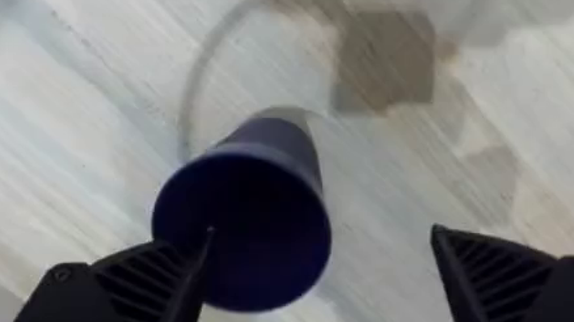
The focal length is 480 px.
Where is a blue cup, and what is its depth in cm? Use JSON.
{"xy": [269, 240], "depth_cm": 25.1}
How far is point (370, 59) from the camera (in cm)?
27.2
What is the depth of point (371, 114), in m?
0.28
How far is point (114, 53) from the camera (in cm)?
27.5
